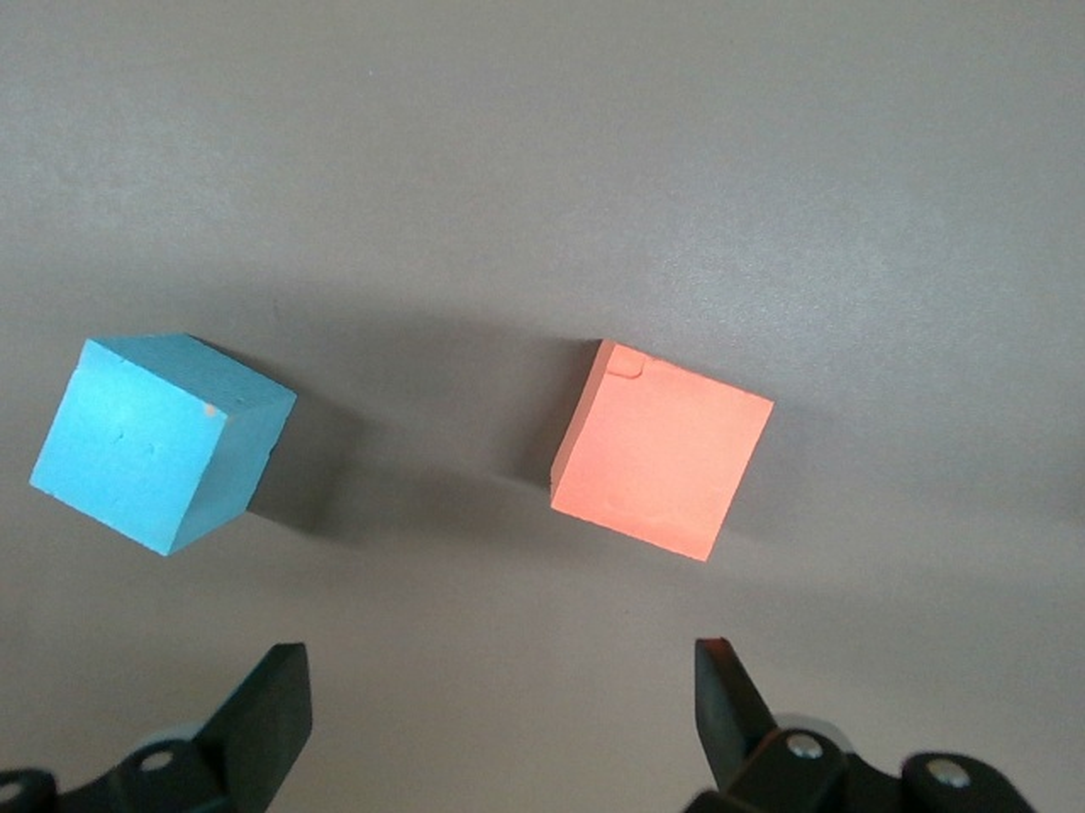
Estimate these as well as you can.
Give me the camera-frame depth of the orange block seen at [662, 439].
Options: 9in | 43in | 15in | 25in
9in
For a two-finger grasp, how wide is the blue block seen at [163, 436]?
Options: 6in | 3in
3in
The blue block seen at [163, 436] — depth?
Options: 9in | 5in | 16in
9in
